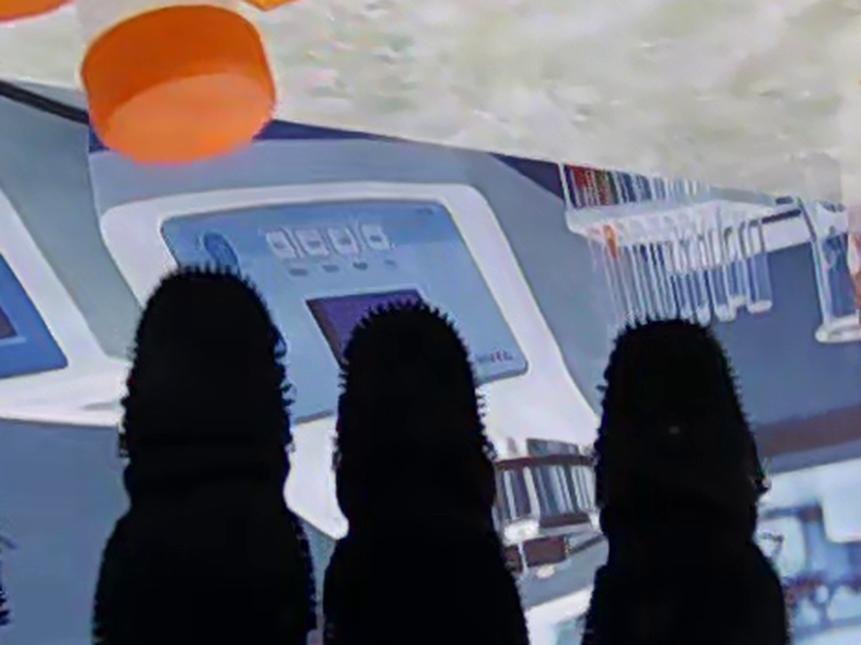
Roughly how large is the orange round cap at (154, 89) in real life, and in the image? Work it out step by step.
Physical size ≈ 3.2 cm
Opposite edges: (89, 104), (267, 65)
Size in the image = √((267 - 89)² + (104 - 65)²) = 182 px
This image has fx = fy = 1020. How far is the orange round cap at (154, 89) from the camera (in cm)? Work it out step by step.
Depth = focal length × physical size / size in the image = 1020 × 3.2 / 182 = 17.9 cm
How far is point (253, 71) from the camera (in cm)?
18.3
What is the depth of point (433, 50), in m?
0.503
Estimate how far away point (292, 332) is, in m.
0.747
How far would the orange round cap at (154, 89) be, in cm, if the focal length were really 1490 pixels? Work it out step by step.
Depth = focal length × physical size / size in the image = 1490 × 3.2 / 182 = 26.2 cm
